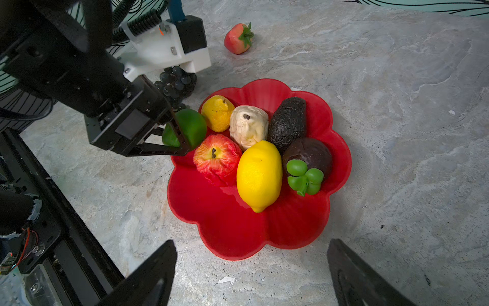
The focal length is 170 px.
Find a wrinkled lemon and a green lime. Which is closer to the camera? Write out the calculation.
Wrinkled lemon: at (218, 113), depth: about 26.8 cm
Green lime: at (194, 123), depth: about 24.4 cm
Comparison: 24.4 < 26.8
Answer: green lime
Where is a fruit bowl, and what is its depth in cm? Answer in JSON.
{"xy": [238, 238], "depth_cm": 21.0}
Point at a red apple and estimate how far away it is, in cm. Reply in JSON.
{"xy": [215, 156], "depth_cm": 23.0}
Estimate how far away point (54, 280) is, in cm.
25.3
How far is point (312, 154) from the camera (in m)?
0.21
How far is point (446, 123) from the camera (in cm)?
26.9
